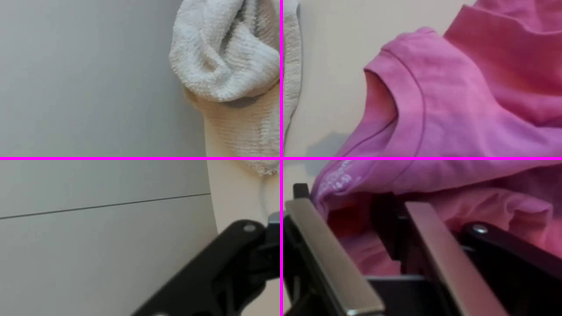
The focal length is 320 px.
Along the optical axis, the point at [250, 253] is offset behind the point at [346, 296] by 33 millimetres.
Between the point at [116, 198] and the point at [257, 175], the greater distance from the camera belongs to the point at [116, 198].
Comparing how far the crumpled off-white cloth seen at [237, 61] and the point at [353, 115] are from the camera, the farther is the crumpled off-white cloth seen at [237, 61].
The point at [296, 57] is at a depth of 298 millimetres.
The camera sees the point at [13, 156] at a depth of 559 millimetres.
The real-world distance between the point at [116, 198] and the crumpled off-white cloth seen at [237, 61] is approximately 563 millimetres.
